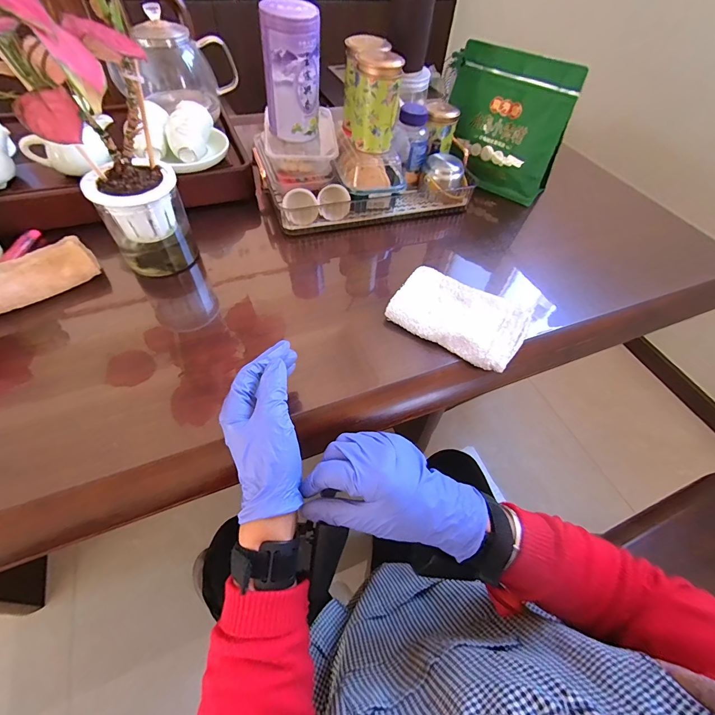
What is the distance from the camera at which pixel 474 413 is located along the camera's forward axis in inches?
48.46

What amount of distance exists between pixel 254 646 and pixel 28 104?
0.49m

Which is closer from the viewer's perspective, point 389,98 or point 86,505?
point 86,505

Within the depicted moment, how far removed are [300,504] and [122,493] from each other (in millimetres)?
187

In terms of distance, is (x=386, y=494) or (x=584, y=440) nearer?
(x=386, y=494)

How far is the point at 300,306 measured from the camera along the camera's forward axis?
1068mm

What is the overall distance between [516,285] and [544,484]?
0.96 meters

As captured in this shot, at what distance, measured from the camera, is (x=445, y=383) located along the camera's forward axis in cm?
45.9

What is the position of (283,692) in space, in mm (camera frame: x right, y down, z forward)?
(-54, 247, 265)

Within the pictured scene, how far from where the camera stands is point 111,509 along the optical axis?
348 mm

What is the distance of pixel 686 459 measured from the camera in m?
1.23

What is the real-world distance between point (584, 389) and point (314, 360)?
101.5 centimetres

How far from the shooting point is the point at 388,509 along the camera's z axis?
0.29 m

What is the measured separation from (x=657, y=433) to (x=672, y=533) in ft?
2.70

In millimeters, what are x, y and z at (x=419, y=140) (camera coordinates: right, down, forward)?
(107, -373, 617)

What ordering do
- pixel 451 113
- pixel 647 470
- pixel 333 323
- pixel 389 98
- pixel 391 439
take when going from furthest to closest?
pixel 647 470 → pixel 333 323 → pixel 451 113 → pixel 389 98 → pixel 391 439

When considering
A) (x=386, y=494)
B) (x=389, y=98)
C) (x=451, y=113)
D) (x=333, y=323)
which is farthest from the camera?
(x=333, y=323)

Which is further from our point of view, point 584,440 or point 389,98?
point 584,440

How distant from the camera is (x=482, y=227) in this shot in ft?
2.63

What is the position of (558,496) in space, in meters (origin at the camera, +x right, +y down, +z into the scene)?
(0.630, 0.435, 1.128)

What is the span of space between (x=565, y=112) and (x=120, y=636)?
1.44 m

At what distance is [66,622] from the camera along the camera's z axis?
86.3cm

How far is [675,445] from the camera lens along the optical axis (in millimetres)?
1262
